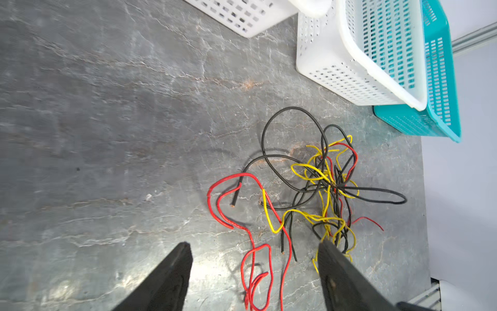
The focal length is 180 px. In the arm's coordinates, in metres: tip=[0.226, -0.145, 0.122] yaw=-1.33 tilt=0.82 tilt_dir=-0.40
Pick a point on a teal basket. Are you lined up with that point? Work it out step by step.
Teal basket: pixel (435, 121)
Spot straight below the gripper: (193, 219)
Error right in the picture ≈ 0.423 m
Error up in the picture ≈ 0.144 m
Picture right, in the arm's axes = (cos(yaw), sin(yaw)) = (cos(-1.33), sin(-1.33)) = (0.238, -0.971)
Picture up, in the arm's axes = (-sin(yaw), cos(yaw)) = (0.971, 0.238)
Move = error right × picture right + error up × picture up = 0.423 × (0.238, -0.971) + 0.144 × (0.971, 0.238) = (0.240, -0.376) m
Target = tip + move = (0.226, -0.145) + (0.240, -0.376) = (0.466, -0.521) m
Length of the move = √(0.240² + (-0.376)²) = 0.446 m
Lined up (within 0.02 m)? 0.446 ≥ 0.02, so no
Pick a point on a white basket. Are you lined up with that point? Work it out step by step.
White basket: pixel (337, 62)
Spot straight below the gripper: (193, 219)
Error right in the picture ≈ 0.154 m
Error up in the picture ≈ 0.182 m
Picture right, in the arm's axes = (cos(yaw), sin(yaw)) = (cos(-1.33), sin(-1.33)) = (0.238, -0.971)
Picture up, in the arm's axes = (-sin(yaw), cos(yaw)) = (0.971, 0.238)
Move = error right × picture right + error up × picture up = 0.154 × (0.238, -0.971) + 0.182 × (0.971, 0.238) = (0.213, -0.106) m
Target = tip + move = (0.226, -0.145) + (0.213, -0.106) = (0.439, -0.251) m
Length of the move = √(0.213² + (-0.106)²) = 0.238 m
Lined up (within 0.02 m)? 0.238 ≥ 0.02, so no
